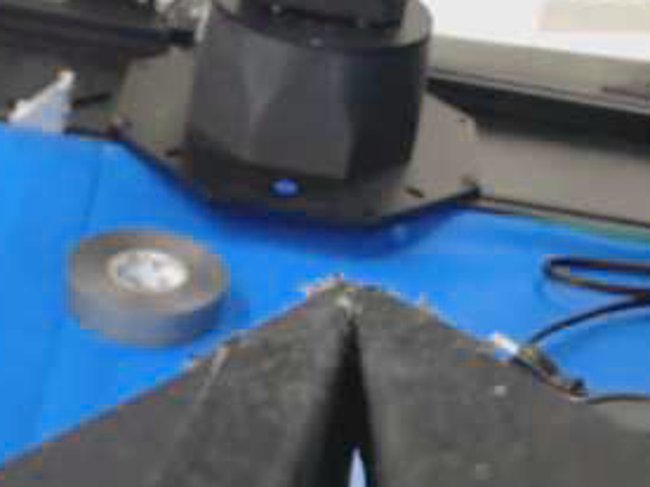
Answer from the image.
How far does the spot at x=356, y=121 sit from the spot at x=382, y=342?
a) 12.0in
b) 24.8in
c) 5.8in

b

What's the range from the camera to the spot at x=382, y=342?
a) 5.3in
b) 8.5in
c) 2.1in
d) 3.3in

a

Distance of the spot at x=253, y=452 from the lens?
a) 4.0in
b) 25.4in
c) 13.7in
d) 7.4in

a

